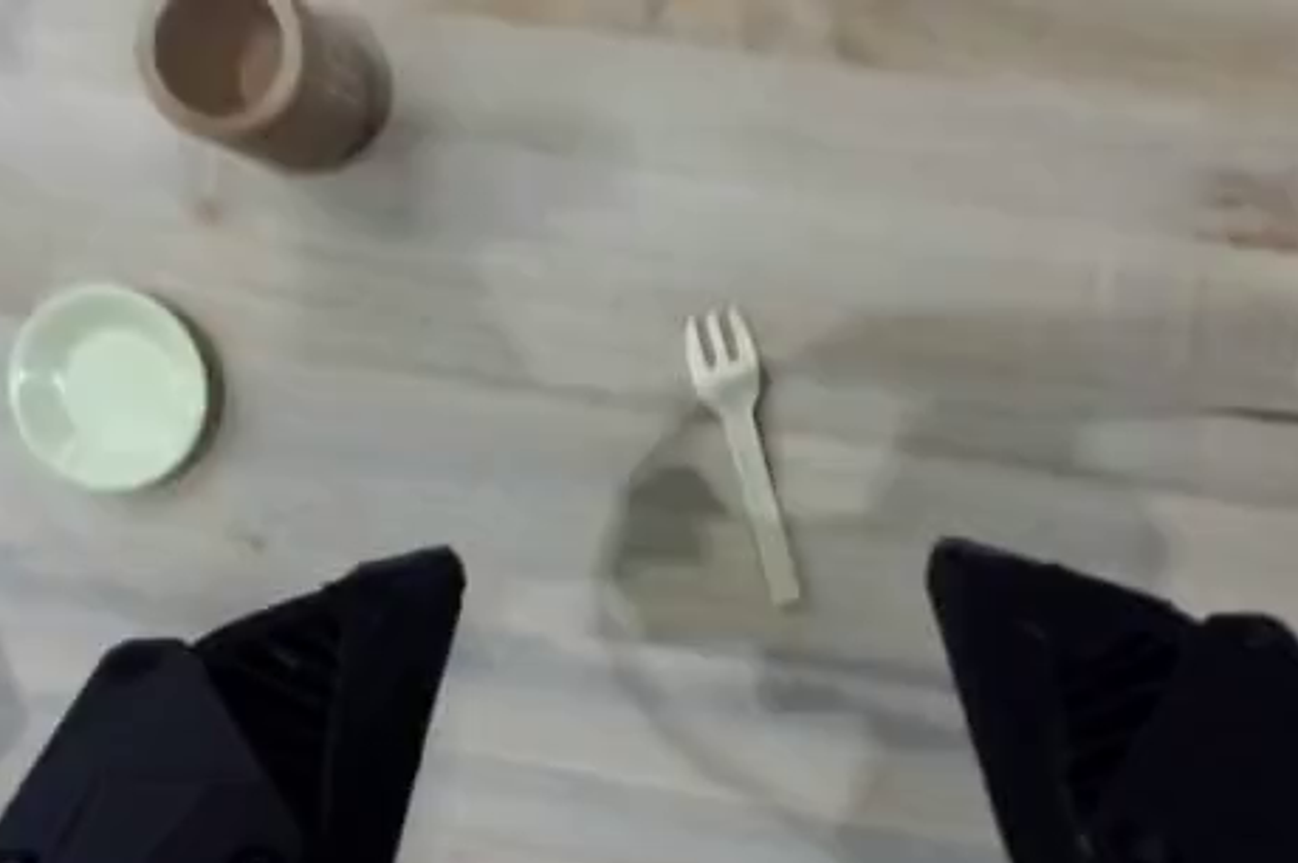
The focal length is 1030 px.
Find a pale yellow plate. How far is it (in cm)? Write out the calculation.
Position in the image: (105, 365)
Endpoints: (108, 286), (108, 489)
Size in the image = 489 - 286 = 203 px
Real size ≈ 7.8 cm
Depth = focal length · real size / size in the image = 1030 · 7.8 / 203 = 39.6 cm
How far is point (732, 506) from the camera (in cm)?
39.1
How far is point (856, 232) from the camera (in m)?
0.377
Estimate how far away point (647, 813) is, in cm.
40.5
